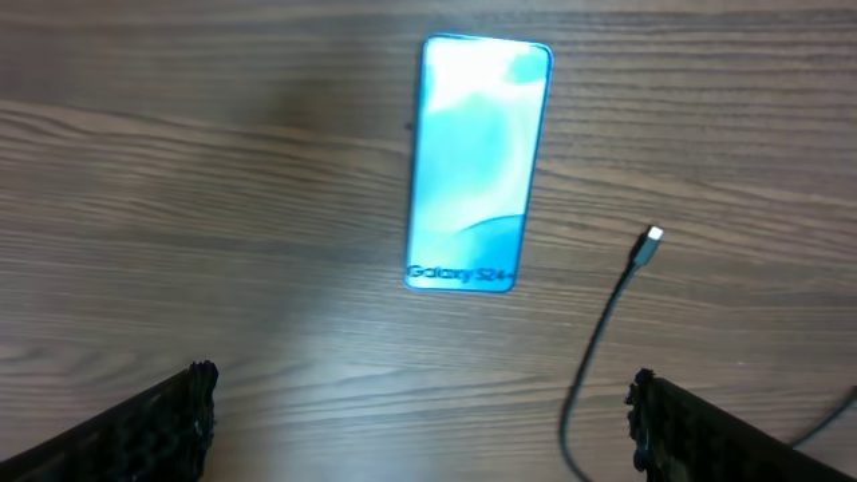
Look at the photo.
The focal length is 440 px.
what move, relative to the hand itself, reaches the phone near x=486, y=74
Shift 33 mm right, 49 mm up and 197 mm forward.
